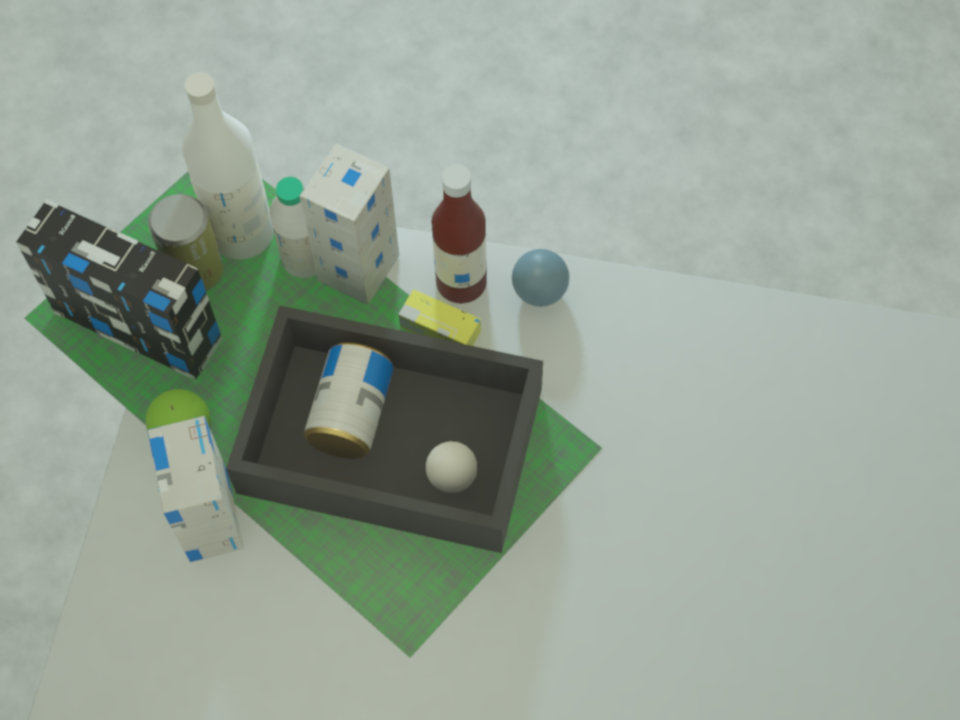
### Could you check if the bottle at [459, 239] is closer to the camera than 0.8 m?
No

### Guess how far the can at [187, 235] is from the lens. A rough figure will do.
About 1.8 m

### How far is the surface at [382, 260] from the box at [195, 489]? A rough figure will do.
About 0.4 m

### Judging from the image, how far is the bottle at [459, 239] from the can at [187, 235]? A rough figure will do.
About 0.3 m

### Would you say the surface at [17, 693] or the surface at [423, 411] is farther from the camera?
The surface at [17, 693]

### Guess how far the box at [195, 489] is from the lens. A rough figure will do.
About 1.6 m

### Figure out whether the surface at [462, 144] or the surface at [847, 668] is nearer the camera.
The surface at [847, 668]

